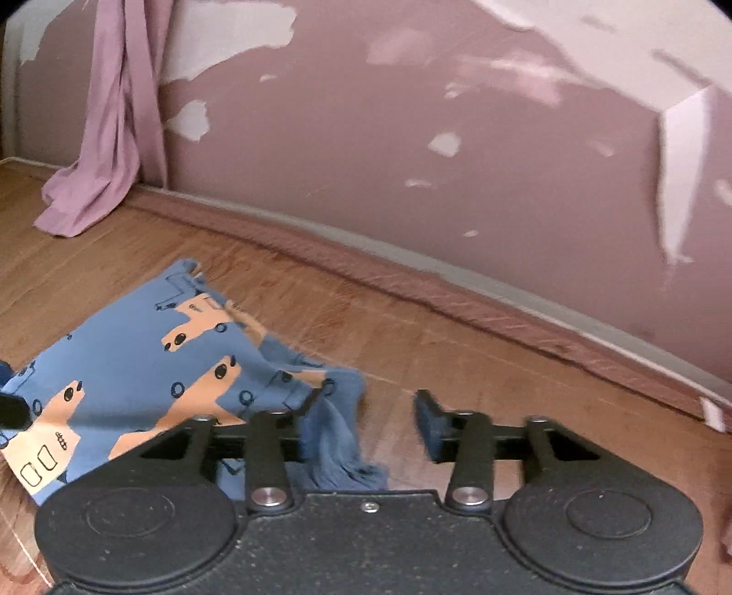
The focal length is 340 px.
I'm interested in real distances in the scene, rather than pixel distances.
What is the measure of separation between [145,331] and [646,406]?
0.410m

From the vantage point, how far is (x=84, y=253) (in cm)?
27.7

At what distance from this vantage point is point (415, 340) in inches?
10.48

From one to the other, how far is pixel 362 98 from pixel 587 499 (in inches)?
14.25

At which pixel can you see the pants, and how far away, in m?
(137, 366), 0.158 m

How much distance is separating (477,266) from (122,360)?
1.099ft

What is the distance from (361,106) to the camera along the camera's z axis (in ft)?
1.000

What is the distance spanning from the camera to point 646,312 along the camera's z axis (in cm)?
30.4

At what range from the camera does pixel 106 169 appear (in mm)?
336

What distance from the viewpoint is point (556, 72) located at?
0.723 ft

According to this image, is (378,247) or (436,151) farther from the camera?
(378,247)

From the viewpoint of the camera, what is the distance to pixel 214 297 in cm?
22.1

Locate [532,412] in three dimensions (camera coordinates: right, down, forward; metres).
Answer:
(0.119, 0.070, 0.231)

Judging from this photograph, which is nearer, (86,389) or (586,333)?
(86,389)

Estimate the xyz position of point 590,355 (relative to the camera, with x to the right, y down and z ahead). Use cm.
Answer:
(20.9, 3.6, 28.3)

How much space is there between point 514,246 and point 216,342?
29.3 centimetres

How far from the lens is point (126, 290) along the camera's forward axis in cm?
25.2

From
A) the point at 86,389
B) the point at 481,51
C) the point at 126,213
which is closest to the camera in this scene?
the point at 86,389
